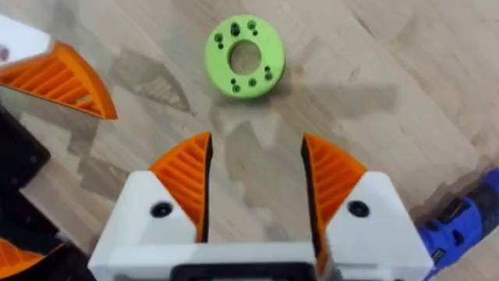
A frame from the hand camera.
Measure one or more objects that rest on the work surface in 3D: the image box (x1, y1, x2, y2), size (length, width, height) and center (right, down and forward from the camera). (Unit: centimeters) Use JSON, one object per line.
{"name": "green ring", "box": [204, 15, 285, 98], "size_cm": [8.7, 8.6, 2.3], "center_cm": [-0.5, -9.3, 32.2]}

